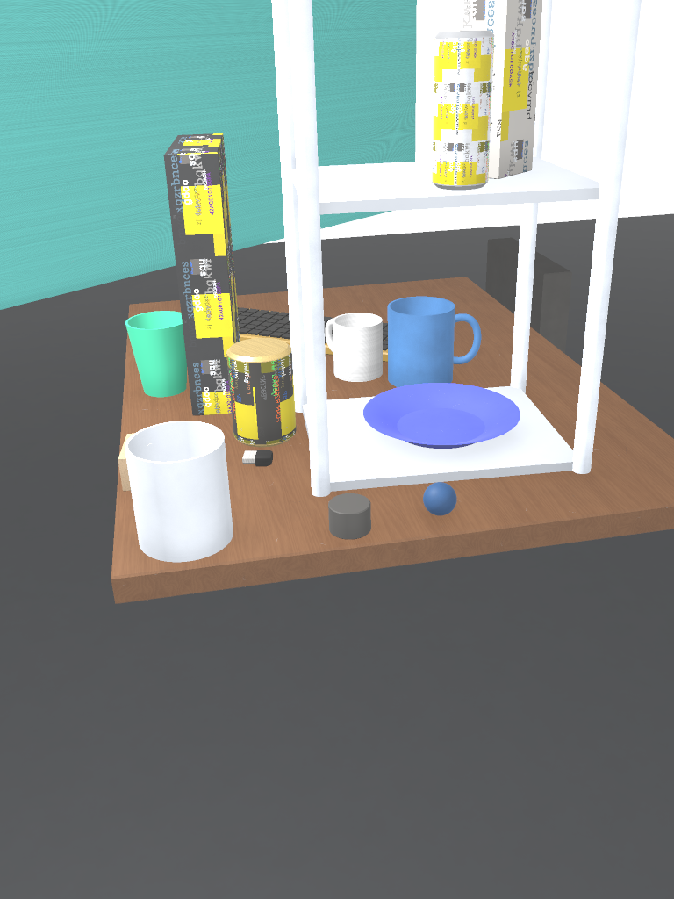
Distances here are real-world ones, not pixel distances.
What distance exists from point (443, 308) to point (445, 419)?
0.21 m

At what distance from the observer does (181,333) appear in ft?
3.72

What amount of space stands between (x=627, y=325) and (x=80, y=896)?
320.3 cm

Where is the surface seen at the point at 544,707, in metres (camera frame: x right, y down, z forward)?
(0.408, 0.506, 1.728)

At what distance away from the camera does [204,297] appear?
103.9 centimetres

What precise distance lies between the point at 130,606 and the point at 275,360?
126.5 centimetres

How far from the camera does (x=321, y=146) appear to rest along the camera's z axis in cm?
557.9

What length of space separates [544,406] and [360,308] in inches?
19.32

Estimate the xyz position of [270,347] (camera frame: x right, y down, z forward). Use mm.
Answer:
(-75, -116, 996)

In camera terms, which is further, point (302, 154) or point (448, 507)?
point (448, 507)

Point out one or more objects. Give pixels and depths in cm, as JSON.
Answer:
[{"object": "can", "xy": [462, 109], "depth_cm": 78.9}, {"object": "ball", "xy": [440, 499], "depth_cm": 84.5}]

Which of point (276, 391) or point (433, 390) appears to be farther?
point (433, 390)

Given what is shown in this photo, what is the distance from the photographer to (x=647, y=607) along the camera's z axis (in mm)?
2008

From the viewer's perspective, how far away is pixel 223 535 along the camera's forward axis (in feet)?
2.68

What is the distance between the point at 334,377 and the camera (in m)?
1.21

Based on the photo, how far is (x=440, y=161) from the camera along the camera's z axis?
817 mm

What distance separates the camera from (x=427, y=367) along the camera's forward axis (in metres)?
1.14

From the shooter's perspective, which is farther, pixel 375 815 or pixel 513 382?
pixel 375 815
